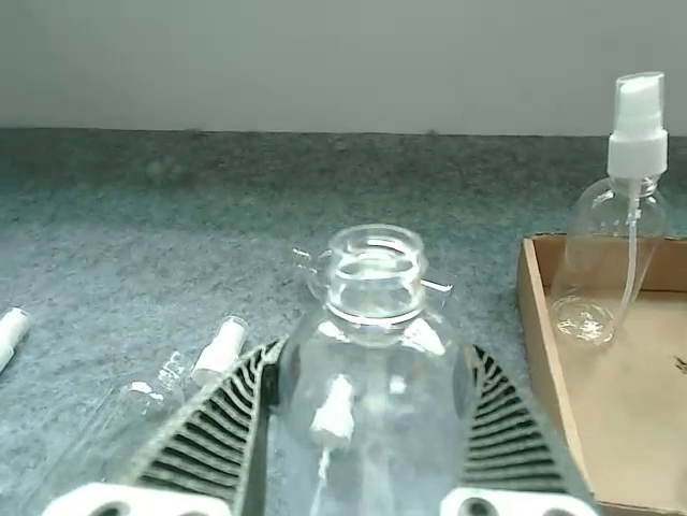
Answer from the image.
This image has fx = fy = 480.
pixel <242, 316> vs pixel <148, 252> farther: pixel <148, 252>
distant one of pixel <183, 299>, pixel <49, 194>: pixel <49, 194>
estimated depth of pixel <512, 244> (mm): 349
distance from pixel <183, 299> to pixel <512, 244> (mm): 236
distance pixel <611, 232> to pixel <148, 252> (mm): 316
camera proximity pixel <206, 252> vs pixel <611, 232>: pixel <611, 232>
